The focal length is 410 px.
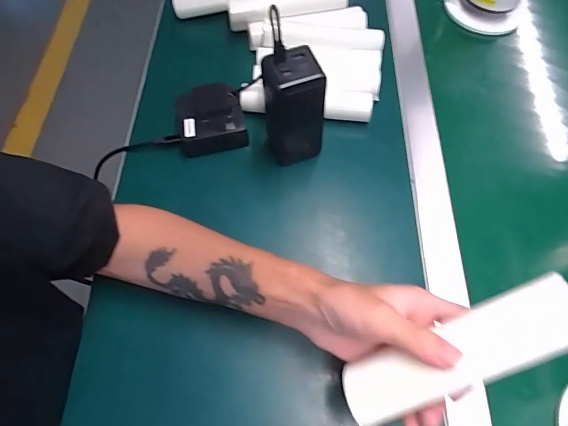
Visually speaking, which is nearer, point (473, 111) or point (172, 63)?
point (473, 111)

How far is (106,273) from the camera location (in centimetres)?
39.2

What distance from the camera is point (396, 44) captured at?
70.4cm

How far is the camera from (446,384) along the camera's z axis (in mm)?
262

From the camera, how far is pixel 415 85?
0.728 m

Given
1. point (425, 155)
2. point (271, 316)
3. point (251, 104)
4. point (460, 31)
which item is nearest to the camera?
point (271, 316)

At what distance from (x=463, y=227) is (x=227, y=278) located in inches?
36.01

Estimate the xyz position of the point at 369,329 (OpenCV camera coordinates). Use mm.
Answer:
(59, 81, 279)

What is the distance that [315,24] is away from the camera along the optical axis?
1.785 feet

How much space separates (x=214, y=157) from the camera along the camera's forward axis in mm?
509

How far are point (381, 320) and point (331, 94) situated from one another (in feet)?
1.030

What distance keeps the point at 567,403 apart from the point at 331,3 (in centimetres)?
54.3

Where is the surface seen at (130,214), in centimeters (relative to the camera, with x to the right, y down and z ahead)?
(-14.0, 0.1, 37.9)

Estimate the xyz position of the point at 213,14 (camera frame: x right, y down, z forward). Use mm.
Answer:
(-105, -294, 602)

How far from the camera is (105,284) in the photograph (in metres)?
0.435

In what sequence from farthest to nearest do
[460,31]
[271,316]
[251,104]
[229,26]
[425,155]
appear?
1. [425,155]
2. [460,31]
3. [229,26]
4. [251,104]
5. [271,316]

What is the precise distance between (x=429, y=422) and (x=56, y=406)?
0.300m

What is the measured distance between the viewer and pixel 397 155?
19.11 inches

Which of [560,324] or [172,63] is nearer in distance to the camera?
[560,324]

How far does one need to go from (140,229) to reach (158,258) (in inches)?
1.29

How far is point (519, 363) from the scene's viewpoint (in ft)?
0.798

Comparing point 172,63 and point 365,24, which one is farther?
point 172,63

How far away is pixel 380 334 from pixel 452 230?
0.657 metres
